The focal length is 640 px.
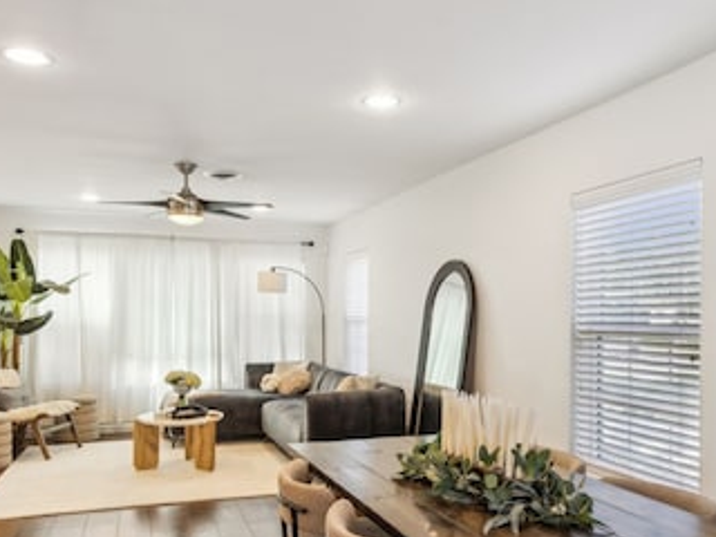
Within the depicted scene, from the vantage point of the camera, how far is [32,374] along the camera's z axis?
7.15 meters

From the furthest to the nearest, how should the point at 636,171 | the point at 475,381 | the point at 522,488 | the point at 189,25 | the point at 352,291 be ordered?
1. the point at 352,291
2. the point at 475,381
3. the point at 636,171
4. the point at 189,25
5. the point at 522,488

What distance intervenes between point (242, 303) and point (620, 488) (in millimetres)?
6098

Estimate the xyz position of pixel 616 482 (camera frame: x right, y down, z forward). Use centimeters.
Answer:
(102, 85, 248)

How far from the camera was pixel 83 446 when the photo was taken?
644 centimetres

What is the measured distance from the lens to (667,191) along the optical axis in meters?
3.01

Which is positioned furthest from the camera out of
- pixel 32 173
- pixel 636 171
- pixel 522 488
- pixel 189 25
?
pixel 32 173

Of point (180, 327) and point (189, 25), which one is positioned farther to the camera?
point (180, 327)

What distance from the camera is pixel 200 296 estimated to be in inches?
307

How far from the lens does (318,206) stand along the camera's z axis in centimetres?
694

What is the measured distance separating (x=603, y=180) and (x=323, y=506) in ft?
7.36

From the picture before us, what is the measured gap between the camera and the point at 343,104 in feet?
11.5

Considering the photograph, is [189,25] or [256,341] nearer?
[189,25]

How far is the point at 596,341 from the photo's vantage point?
11.2ft

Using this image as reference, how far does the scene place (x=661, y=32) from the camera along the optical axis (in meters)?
2.57

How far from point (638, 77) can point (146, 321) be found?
20.0 ft

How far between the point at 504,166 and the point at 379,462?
237 cm

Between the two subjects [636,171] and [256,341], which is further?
[256,341]

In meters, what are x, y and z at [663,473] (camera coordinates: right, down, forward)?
(1.44, 0.97, 2.95)

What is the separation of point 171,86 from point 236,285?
4851mm

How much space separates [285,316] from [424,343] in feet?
10.6

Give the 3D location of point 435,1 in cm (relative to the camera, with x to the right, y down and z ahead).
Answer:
(28, -95, 237)

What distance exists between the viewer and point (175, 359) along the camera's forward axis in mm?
7642
